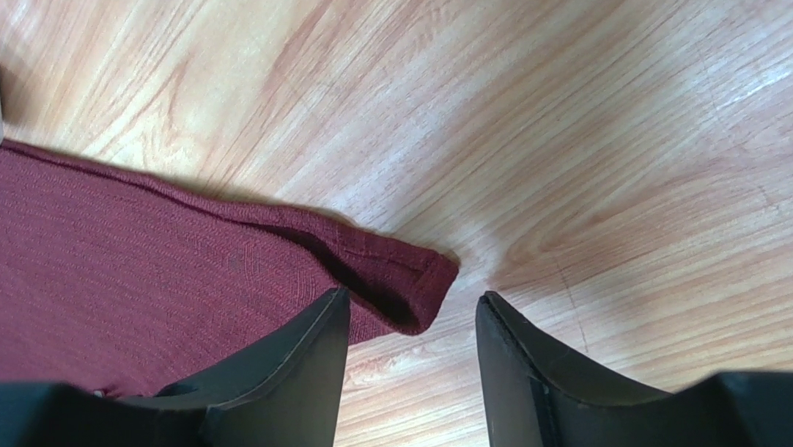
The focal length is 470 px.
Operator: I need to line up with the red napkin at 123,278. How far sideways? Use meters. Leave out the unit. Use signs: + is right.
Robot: -0.139
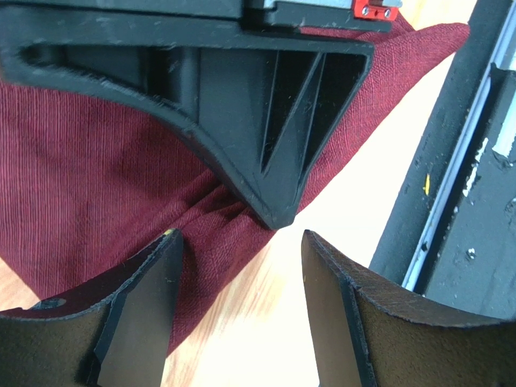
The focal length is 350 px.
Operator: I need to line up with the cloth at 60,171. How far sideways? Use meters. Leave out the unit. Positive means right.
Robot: -0.081
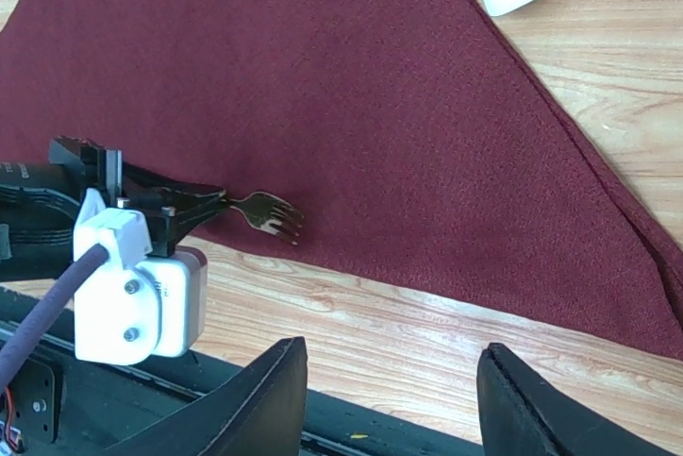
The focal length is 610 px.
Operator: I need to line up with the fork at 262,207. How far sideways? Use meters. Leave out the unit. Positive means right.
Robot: -0.079
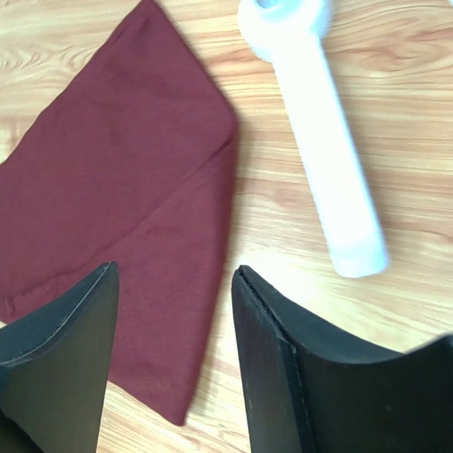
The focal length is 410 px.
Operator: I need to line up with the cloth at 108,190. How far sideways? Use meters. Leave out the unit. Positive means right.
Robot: -0.062
